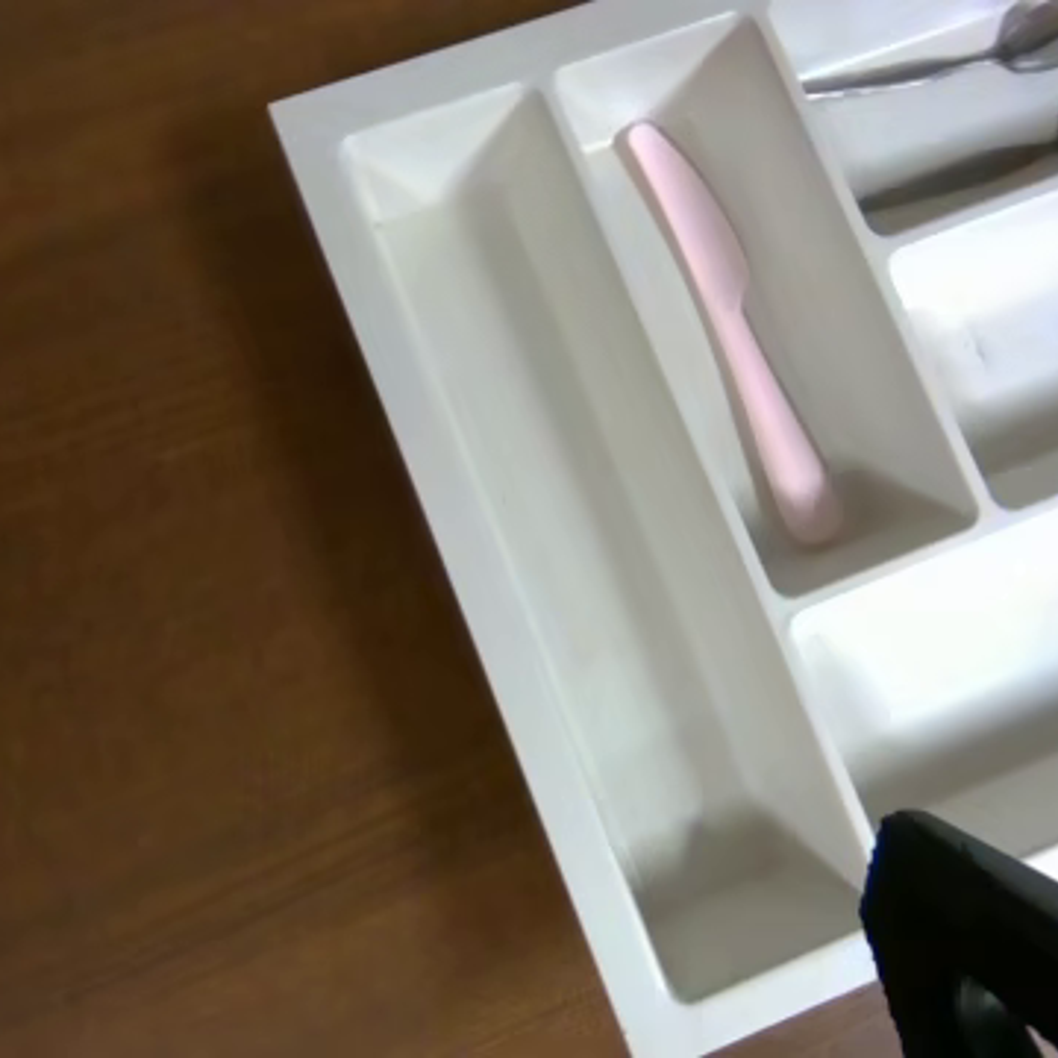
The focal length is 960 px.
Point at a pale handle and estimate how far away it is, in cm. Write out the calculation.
Pixel: (686, 201)
Endpoints: (656, 130), (826, 540)
Span in the image = √((826 - 656)² + (540 - 130)²) = 444 px
True span ≈ 17.2 cm
Distance = focal length × true span / span in the image = 960 × 17.2 / 444 = 37.2 cm
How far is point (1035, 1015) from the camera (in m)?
0.071
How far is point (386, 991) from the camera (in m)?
0.329
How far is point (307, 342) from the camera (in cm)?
36.1
